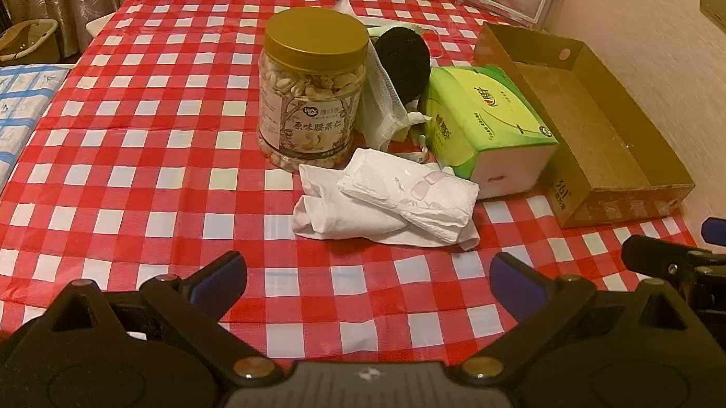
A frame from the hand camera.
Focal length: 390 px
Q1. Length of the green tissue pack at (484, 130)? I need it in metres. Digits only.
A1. 0.162

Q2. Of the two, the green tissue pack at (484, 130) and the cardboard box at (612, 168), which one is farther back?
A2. cardboard box

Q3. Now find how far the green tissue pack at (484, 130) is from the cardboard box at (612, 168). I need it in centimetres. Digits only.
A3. 26.5

